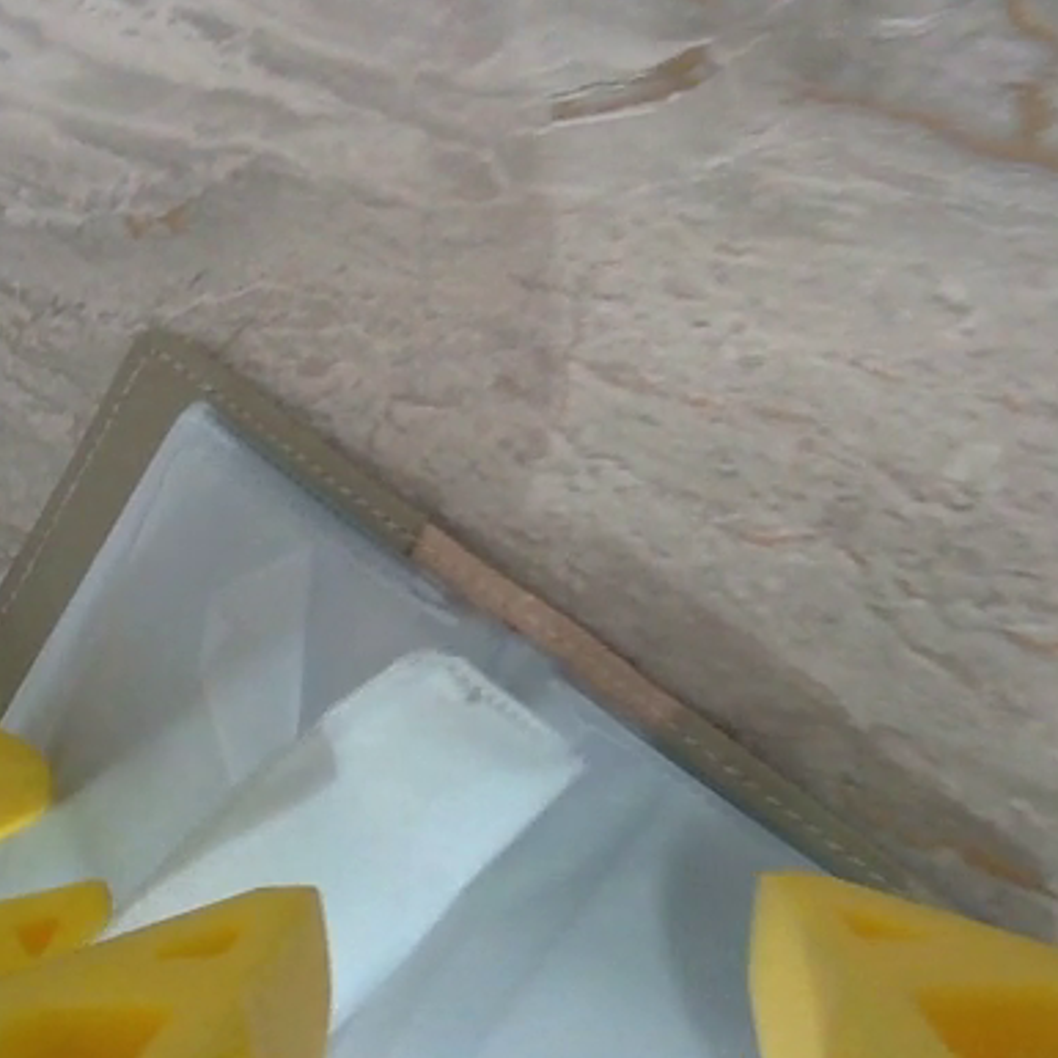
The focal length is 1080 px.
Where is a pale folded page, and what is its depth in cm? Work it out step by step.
Position in the image: (372, 831)
Edge pixels: (268, 764), (436, 922)
Size in the image = sqrt((436 - 268)**2 + (922 - 764)**2) = 231 px
Physical size ~ 3.3 cm
Distance from the camera = focal length * physical size / size in the image = 1080 * 3.3 / 231 = 15.4 cm
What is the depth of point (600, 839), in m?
0.144
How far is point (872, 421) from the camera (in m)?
0.139
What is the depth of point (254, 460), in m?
0.167
